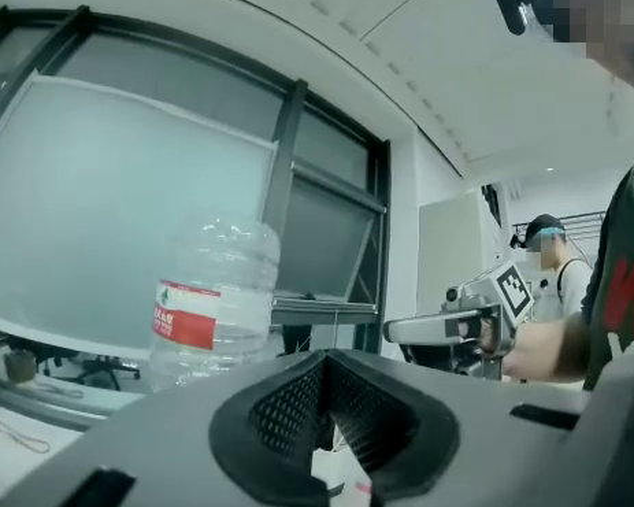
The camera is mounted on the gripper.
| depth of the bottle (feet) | 1.1 |
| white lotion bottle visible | Nope. |
